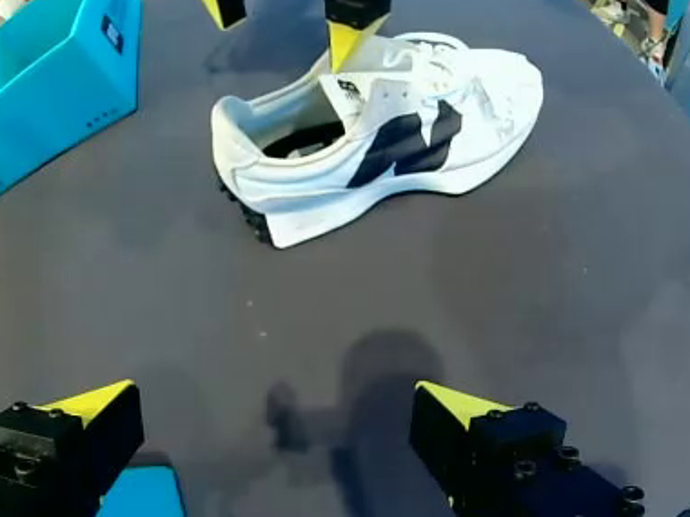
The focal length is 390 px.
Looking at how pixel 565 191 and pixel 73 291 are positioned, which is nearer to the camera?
pixel 565 191

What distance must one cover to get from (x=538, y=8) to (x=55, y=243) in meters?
0.682

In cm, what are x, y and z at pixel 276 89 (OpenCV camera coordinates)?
(-6.8, -18.1, 37.9)

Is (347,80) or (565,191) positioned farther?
(565,191)

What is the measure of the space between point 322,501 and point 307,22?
0.507 meters

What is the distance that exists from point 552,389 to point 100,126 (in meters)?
0.557

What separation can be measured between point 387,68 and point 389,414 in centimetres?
24.3

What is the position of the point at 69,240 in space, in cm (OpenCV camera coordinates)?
(-30.3, -1.8, 34.7)

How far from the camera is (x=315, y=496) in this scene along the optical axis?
0.778ft

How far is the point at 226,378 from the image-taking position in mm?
276

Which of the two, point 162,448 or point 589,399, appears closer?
point 589,399

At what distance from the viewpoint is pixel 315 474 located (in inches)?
9.58

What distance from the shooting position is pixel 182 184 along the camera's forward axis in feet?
1.150

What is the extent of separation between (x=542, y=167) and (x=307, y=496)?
12.84 inches

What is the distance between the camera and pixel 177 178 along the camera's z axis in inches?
13.91

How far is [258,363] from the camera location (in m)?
0.278

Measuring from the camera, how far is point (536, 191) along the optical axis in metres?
0.300

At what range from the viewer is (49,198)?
0.378 metres

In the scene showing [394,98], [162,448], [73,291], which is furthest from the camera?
[73,291]

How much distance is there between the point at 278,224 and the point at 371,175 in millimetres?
79

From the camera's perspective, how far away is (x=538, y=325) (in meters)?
0.262

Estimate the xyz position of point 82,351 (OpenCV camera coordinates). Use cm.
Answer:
(-24.6, 9.3, 29.7)

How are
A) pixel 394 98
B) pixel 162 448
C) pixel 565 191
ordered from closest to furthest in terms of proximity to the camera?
1. pixel 394 98
2. pixel 162 448
3. pixel 565 191
